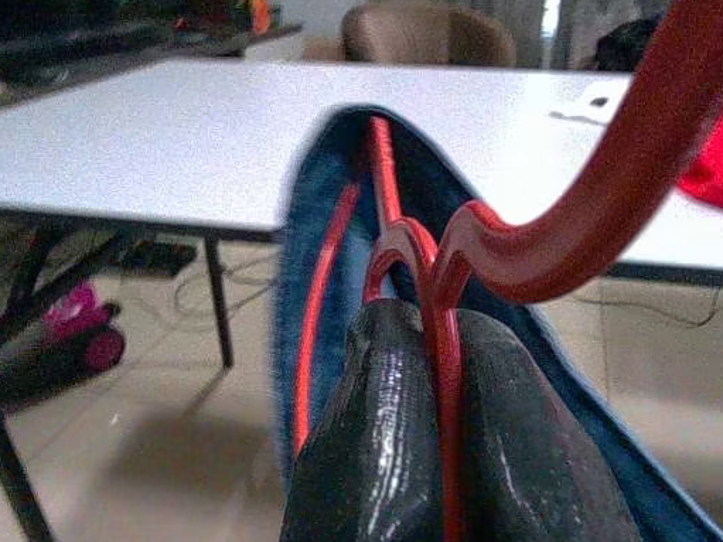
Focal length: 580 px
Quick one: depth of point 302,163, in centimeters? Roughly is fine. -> Point 302,163 lies at roughly 18 centimeters from the camera.
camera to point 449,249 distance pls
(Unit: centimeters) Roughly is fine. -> The depth of point 449,249 is 7 centimeters.
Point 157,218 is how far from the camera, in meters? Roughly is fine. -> The distance from the camera to point 157,218 is 0.45 meters.
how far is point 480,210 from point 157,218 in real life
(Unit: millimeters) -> The estimated distance from point 480,210 to point 157,218 is 415 millimeters.
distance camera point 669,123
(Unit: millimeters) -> From the lens, point 669,123 is about 52 millimeters away.
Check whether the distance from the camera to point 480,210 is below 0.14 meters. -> Yes.
